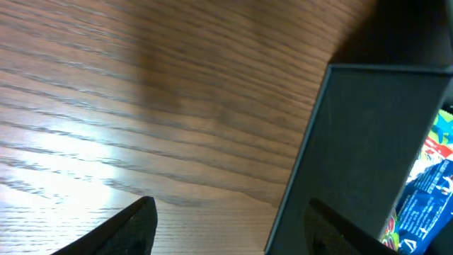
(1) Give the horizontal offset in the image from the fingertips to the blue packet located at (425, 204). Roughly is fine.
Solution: 19 centimetres to the right
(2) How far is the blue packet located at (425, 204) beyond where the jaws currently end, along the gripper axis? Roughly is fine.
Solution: 10 centimetres
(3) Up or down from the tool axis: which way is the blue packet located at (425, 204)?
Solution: down
